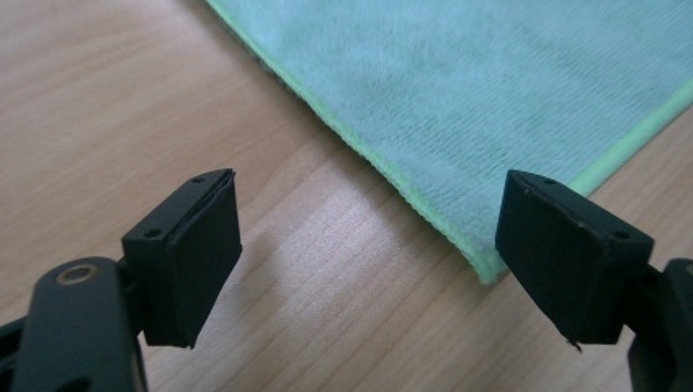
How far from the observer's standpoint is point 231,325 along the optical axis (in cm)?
10.7

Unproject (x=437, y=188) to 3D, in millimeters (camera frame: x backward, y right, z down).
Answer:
(-110, 29, -2)

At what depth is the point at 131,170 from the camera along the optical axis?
0.128 meters

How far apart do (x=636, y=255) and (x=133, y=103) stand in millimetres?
166

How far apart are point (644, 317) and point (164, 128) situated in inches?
5.98

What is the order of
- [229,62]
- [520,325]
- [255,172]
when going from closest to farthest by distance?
1. [520,325]
2. [255,172]
3. [229,62]

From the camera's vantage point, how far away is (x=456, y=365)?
0.103 m

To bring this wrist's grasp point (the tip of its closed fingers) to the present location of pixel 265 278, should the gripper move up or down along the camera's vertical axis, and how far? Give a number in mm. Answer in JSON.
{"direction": "down", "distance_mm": 20}

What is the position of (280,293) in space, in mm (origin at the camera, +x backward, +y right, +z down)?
(-111, -20, 31)

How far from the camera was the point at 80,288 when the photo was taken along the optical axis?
0.061 meters

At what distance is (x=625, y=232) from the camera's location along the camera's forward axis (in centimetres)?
6.6

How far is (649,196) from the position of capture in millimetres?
126

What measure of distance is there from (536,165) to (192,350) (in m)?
0.124

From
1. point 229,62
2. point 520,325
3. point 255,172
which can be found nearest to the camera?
point 520,325

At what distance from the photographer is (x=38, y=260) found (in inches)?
4.51

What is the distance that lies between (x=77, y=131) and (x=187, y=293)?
10.6cm

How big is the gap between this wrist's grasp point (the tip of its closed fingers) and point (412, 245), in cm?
1.6

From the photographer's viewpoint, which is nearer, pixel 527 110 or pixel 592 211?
pixel 592 211

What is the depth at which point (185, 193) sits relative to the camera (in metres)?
0.083

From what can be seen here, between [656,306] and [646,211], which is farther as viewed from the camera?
[646,211]

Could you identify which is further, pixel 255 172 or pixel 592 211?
pixel 255 172

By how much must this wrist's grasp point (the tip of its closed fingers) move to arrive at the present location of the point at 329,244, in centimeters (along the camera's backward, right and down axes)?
(-0.5, -1.6, 1.0)

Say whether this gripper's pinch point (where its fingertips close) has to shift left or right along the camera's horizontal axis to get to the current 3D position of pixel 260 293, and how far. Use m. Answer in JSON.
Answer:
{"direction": "left", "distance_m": 0.037}

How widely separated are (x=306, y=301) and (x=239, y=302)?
2.1 centimetres

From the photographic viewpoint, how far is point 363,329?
0.350 ft

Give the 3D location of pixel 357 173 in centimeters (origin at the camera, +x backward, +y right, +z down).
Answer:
(-12.8, 0.4, -0.8)

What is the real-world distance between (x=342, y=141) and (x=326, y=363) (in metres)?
0.075
